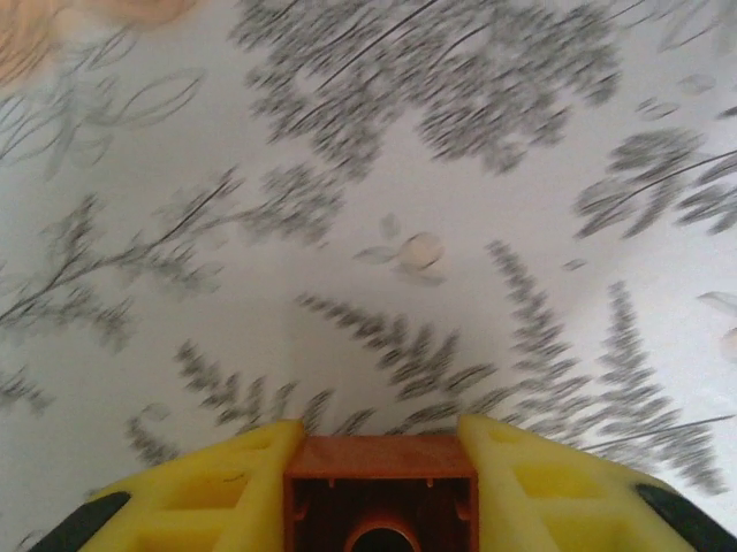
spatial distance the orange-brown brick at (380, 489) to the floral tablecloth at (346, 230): 2.1 inches
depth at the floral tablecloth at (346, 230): 3.9 inches
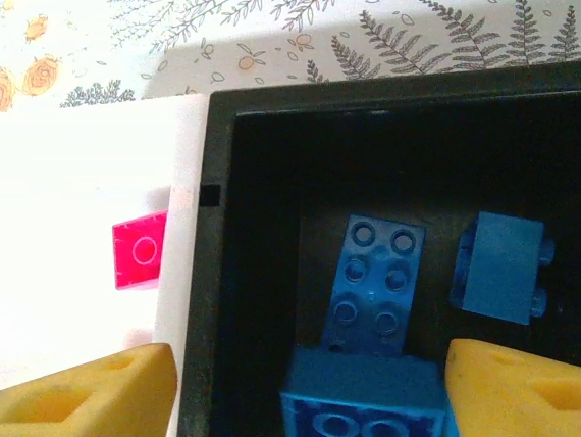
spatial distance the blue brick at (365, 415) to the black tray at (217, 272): 2.4 inches
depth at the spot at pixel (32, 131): 5.9 inches
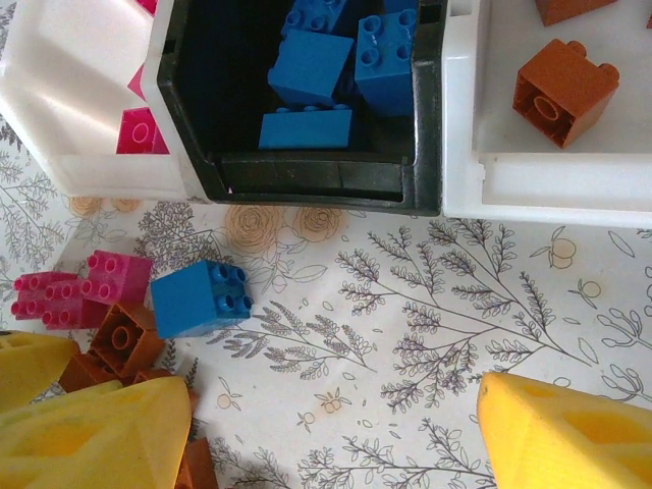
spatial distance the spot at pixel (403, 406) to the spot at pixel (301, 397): 2.1 inches
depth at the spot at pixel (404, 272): 7.8 inches
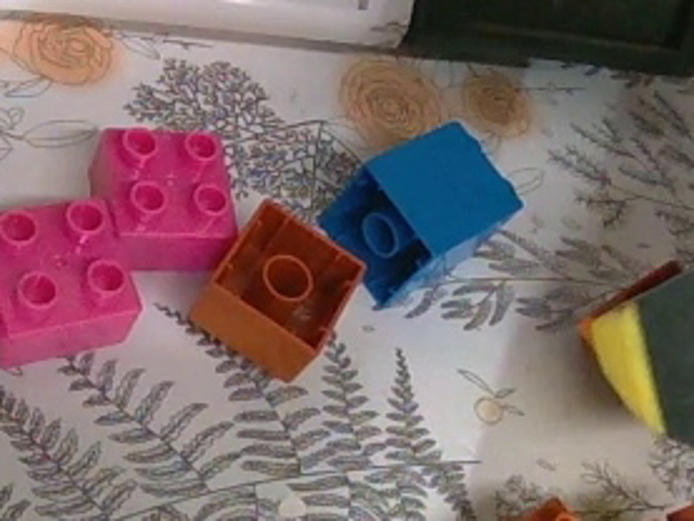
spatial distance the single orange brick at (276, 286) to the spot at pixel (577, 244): 4.7 inches
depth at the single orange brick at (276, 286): 9.8 inches
